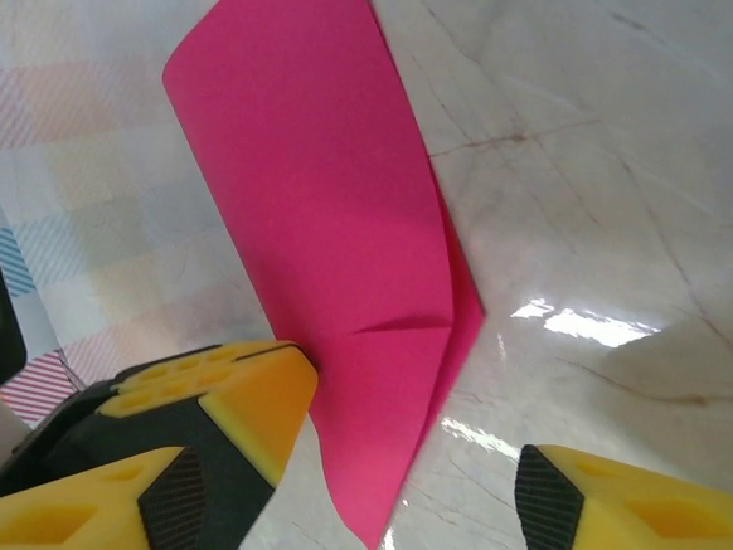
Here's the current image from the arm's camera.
depth at the spot at pixel (74,160): 28 cm.
distance the spot at pixel (451,288) to the spot at pixel (729,237): 5 cm.
lens-to-spot at pixel (256,203) distance: 16 cm.
depth of the spot at pixel (100,74): 21 cm.
